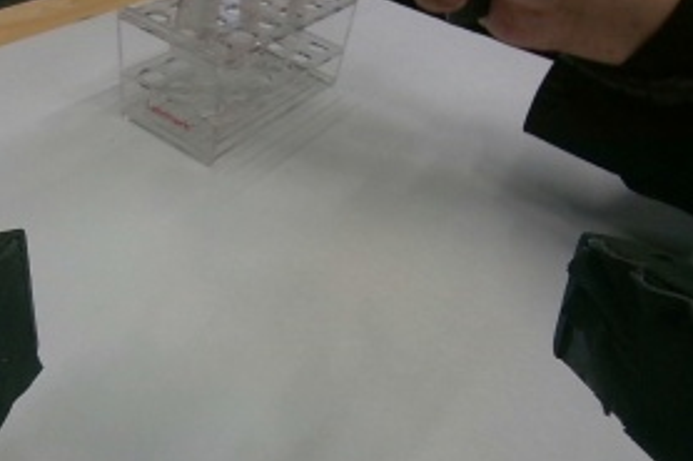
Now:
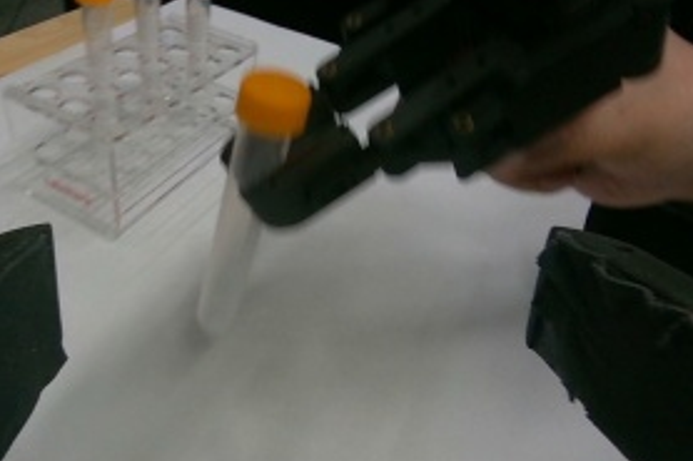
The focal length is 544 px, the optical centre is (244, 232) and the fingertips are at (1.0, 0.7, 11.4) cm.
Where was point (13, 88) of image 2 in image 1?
[129, 10]
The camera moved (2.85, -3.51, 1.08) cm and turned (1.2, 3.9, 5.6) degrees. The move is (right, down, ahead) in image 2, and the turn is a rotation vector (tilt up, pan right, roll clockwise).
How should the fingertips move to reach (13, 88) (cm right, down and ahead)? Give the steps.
Match in image 1: (129, 10)
Lens distortion: small
Corrected for the turn = (129, 10) rotated by (-1.2, -3.9, -5.6) degrees = (70, 33)
Shift in x = 70 - 13 = 57 px
Pixels from centre = 70 - 244 = -174 px
Depth = (focal length * move right - pixels from centre * move ahead) / shift = (544 * 2.85 - (-174) * 1.08) / 57 = (1550.4 - (-187.92)) / 57 = 1738.32 / 57 = 30.5 cm
Right of the camera = (x - centre x) * depth / focal length = (13 - 244) * 30.5 / 544 = -13.0 cm
Down from the camera = (y - centre y) * depth / focal length = (88 - 232) * 30.5 / 544 = -8.1 cm
From the fingertips = (right, down, depth) - fingertips = (-13.0, -8.1, 30.5) - (1.0, 0.7, 11.4) = (-14.0, -8.8, 19.1) cm
Would closing now pinch that exact spot? no
